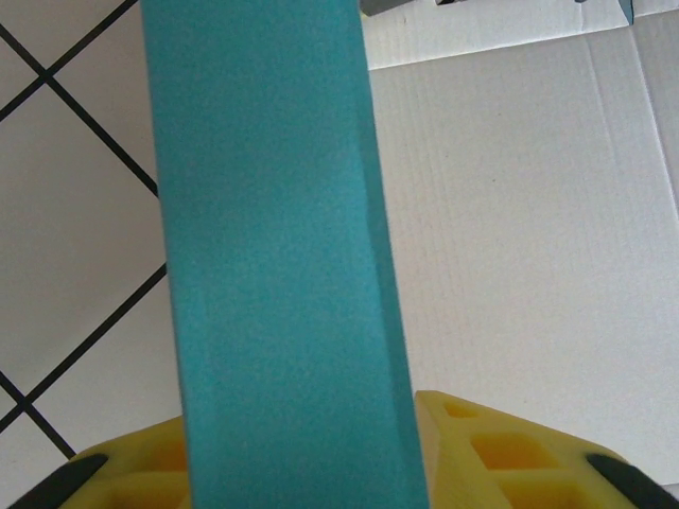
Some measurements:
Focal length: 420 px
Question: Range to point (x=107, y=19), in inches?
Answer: 7 in.

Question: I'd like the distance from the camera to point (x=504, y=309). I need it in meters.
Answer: 0.18 m.

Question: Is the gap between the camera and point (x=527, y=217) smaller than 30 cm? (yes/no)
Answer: Yes.

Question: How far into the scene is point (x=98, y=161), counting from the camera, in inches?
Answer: 7 in.

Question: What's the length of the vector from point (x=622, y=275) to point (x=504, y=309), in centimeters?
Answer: 5 cm.

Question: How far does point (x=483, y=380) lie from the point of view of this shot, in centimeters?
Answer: 17 cm.

